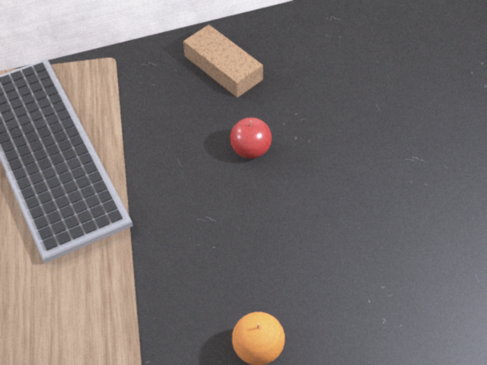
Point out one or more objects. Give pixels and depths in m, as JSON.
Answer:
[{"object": "keyboard", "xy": [54, 165], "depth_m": 1.171}]

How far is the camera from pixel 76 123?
1.218 metres

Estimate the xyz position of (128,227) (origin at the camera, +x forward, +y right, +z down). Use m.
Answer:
(1.120, -0.161, 0.063)

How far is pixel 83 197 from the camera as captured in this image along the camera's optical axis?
3.732ft

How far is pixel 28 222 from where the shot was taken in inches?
43.86

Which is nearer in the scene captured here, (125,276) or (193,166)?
(125,276)

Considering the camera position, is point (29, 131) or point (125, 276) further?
point (29, 131)

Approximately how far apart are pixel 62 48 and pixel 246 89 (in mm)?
487

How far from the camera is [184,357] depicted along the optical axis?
3.313 ft

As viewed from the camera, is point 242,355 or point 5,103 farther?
point 5,103

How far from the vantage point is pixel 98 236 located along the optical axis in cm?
110.2

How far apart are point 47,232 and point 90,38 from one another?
0.595m

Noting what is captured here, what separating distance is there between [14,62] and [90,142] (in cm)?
44.6

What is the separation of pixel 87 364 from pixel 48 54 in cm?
76.9

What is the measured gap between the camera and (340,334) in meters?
1.025

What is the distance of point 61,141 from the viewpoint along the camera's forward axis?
3.930 ft

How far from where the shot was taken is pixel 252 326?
3.178ft

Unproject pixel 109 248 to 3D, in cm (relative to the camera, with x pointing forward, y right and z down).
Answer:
(110.4, -18.3, 9.0)
